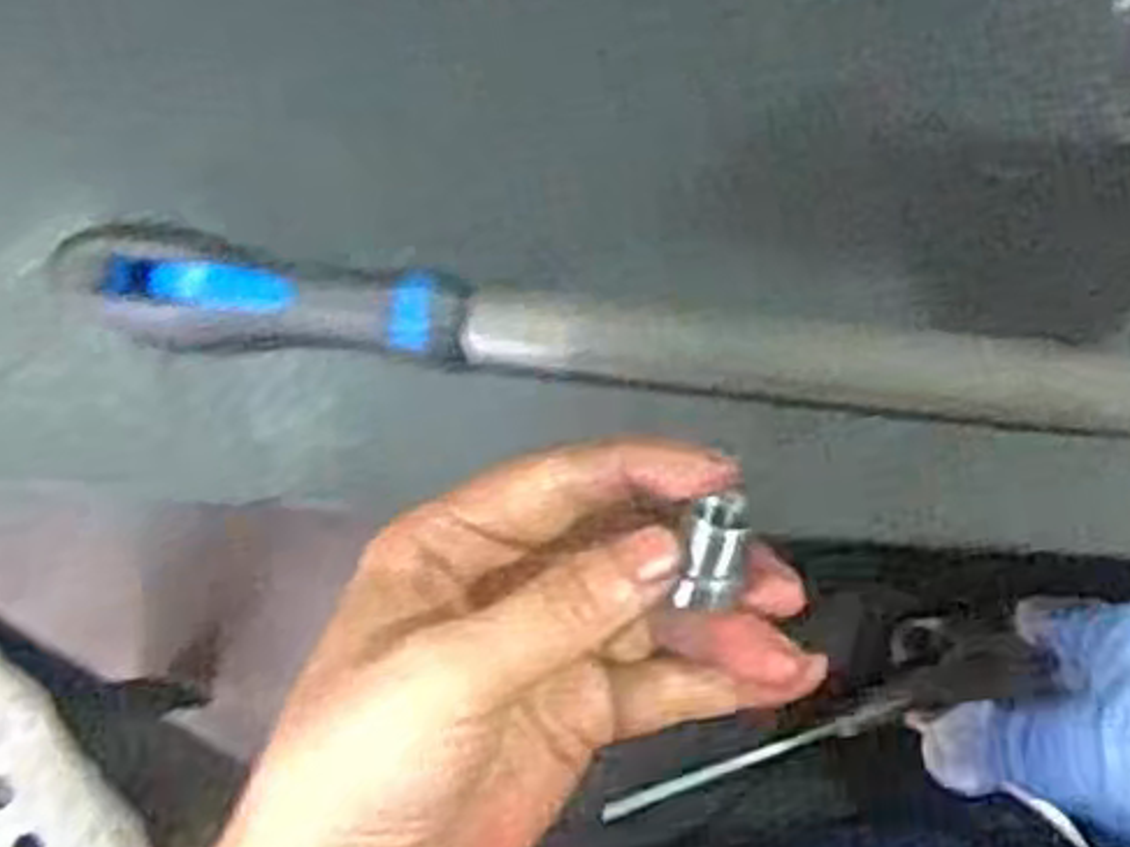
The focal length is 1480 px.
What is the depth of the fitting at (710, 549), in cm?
33.5
